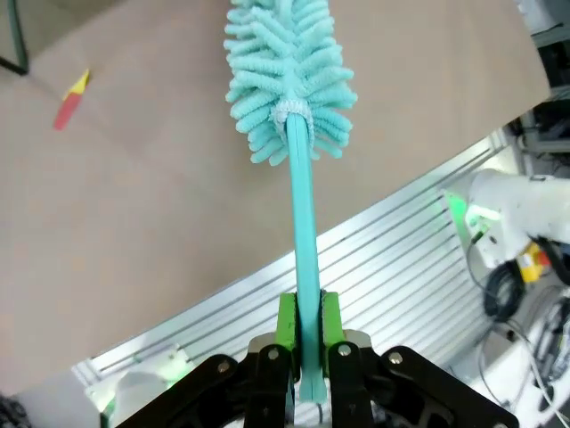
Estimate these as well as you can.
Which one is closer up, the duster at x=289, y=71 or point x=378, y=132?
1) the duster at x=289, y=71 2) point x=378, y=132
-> 1) the duster at x=289, y=71
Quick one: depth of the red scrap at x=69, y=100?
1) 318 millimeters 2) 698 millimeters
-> 1) 318 millimeters
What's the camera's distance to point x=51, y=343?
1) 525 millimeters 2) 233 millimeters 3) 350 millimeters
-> 3) 350 millimeters
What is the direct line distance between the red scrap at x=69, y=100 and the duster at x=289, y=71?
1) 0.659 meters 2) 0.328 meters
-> 2) 0.328 meters
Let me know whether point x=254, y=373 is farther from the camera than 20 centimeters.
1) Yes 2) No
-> 2) No
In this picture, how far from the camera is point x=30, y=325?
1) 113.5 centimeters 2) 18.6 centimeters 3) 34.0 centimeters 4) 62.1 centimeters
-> 3) 34.0 centimeters
